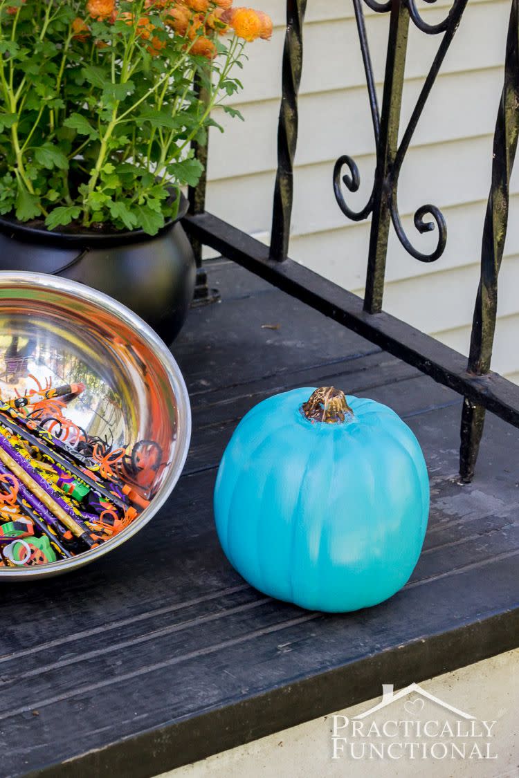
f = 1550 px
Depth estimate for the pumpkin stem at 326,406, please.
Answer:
The camera is 1.60m from the pumpkin stem at 326,406.
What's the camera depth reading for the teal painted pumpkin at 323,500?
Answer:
Close to 1.56m.
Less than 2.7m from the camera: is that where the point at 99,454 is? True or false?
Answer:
true
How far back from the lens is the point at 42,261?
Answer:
Around 1.90m.
